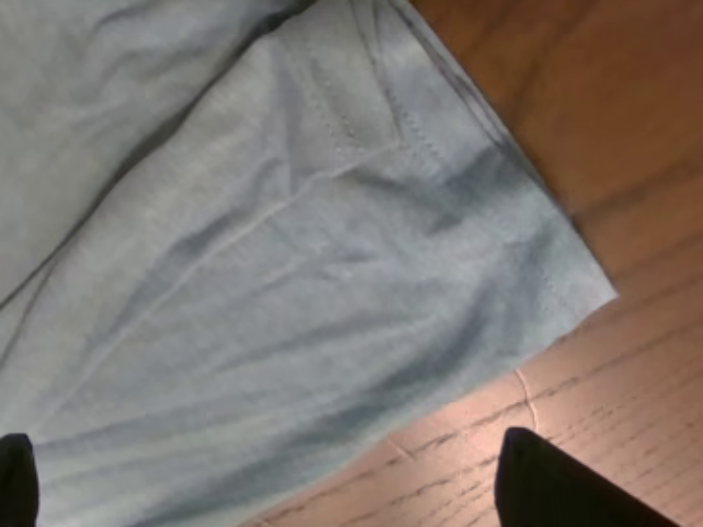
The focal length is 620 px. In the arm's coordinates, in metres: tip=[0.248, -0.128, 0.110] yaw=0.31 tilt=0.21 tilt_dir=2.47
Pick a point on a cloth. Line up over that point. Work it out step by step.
Cloth: at (104, 215)
Spot straight below the gripper: (308, 268)
Offset right in the picture ≈ -0.071 m
Offset up in the picture ≈ 0.017 m
Picture right, in the arm's axes = (cos(yaw), sin(yaw)) = (cos(0.31), sin(0.31)) = (0.952, 0.305)
Picture up, in the arm's axes = (-sin(yaw), cos(yaw)) = (-0.305, 0.952)
Move = offset right × picture right + offset up × picture up = -0.071 × (0.952, 0.305) + 0.017 × (-0.305, 0.952) = (-0.073, -0.005) m
Goal = tip + move = (0.248, -0.128) + (-0.073, -0.005) = (0.175, -0.133) m
Distance to move = √((-0.073)² + (-0.005)²) = 0.073 m
Lined up to begin with (within 0.02 m)? 0.073 ≥ 0.02, so no
